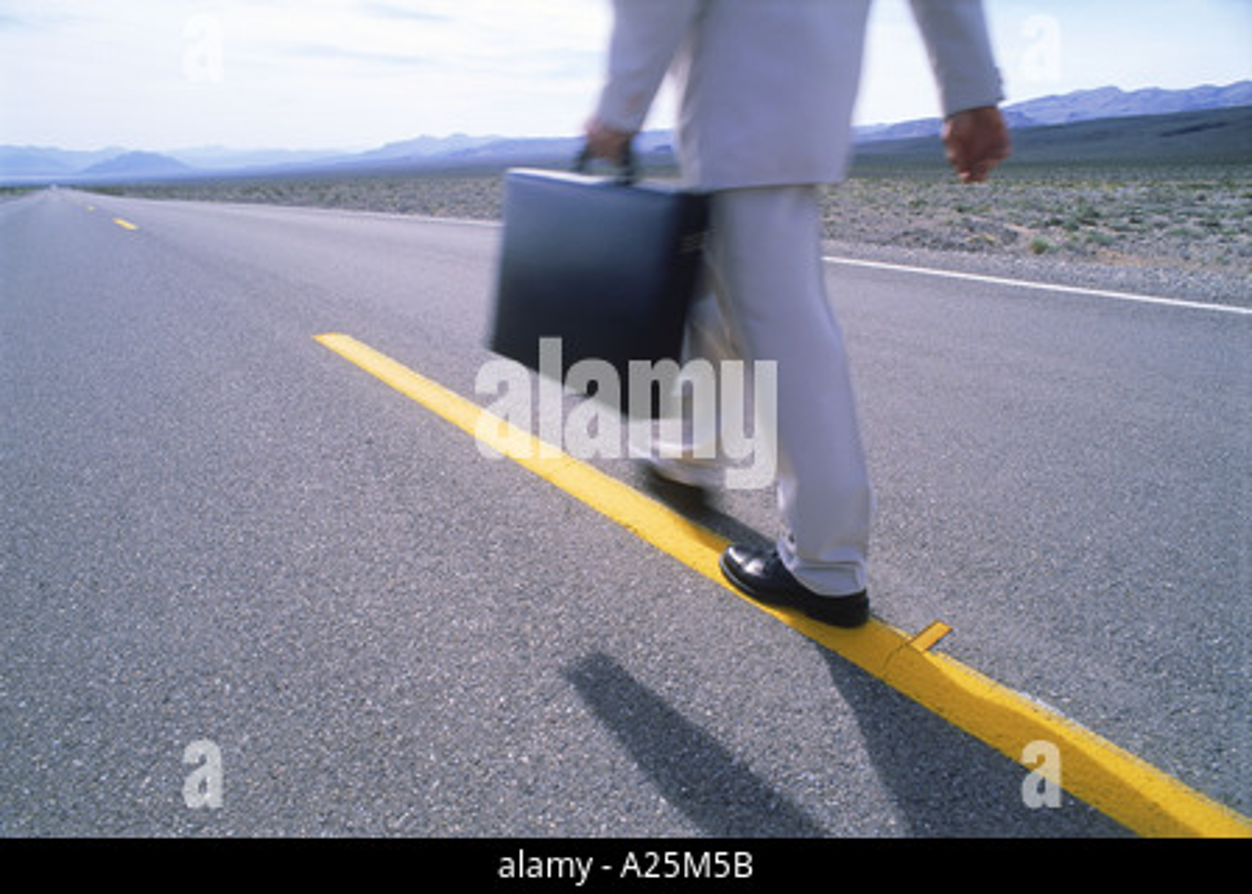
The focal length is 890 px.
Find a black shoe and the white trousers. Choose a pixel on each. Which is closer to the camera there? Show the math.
Black shoe: at (786, 588), depth ≈ 169.8 cm
White trousers: at (806, 375), depth ≈ 148.7 cm
Depths: 148.7 < 169.8
Answer: white trousers
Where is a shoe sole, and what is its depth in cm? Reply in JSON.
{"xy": [806, 602], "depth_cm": 166.3}
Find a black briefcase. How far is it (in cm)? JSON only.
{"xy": [596, 269], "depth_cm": 150.9}
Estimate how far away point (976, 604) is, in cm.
171.5
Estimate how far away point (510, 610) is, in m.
1.723
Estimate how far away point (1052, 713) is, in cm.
144.3
